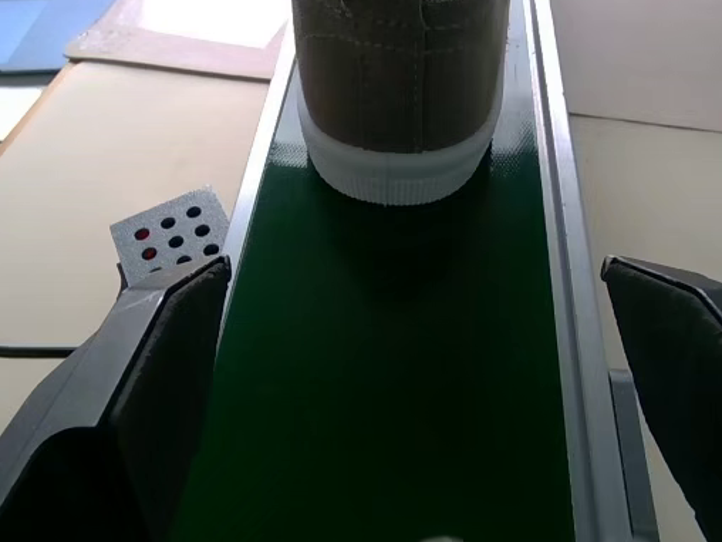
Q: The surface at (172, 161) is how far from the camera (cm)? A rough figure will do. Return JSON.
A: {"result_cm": 22}
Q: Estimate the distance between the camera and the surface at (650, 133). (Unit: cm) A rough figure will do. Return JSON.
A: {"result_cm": 24}
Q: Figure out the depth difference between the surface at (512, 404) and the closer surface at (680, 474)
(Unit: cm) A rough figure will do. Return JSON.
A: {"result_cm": 5}
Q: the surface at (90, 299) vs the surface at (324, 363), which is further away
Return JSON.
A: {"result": "surface at (90, 299)"}
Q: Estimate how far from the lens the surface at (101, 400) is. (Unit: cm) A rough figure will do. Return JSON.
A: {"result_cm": 6}
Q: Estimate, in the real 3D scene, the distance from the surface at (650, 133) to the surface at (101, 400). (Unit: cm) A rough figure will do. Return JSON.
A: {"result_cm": 25}
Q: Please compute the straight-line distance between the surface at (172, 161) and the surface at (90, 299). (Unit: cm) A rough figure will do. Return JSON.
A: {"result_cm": 6}
